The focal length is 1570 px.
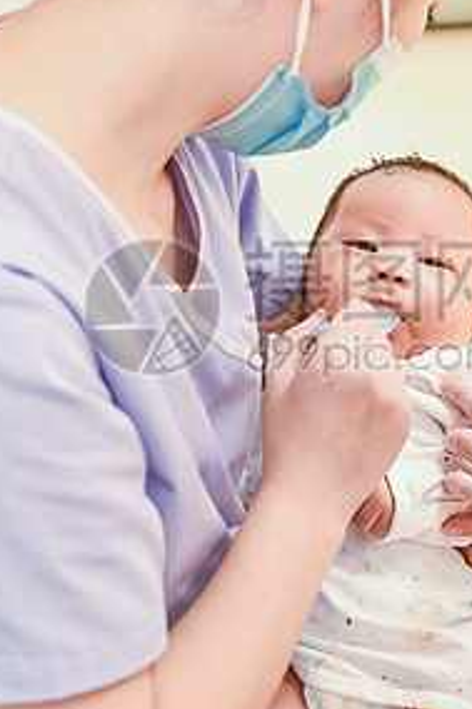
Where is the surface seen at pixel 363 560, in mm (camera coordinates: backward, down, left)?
(-1275, 167, -103)

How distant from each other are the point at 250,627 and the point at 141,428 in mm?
139

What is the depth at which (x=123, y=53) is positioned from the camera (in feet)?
3.16

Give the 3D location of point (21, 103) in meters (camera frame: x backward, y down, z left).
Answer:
(-0.95, -0.15, 0.13)

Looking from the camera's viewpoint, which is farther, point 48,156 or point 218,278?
point 218,278

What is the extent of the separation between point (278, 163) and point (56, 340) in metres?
1.41

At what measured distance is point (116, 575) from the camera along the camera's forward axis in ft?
2.90

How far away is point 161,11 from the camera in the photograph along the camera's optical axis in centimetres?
97

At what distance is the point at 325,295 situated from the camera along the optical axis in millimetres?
1472

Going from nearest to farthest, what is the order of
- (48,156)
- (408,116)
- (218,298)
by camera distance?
(48,156) → (218,298) → (408,116)

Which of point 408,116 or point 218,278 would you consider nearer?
point 218,278

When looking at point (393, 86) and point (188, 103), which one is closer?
point (188, 103)

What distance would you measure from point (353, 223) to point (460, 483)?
38 centimetres

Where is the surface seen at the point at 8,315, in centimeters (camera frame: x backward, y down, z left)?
(-86, -2, 12)

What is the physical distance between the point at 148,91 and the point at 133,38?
1.4 inches

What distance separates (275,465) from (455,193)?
0.56 meters

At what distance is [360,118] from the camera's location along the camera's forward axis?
242cm

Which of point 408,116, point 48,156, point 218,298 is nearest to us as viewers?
point 48,156

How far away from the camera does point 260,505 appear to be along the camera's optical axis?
1026 millimetres

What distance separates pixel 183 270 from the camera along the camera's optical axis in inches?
44.8

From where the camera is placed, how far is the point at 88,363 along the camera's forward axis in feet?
2.97

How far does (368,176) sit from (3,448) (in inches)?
30.9

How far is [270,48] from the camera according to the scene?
996 mm
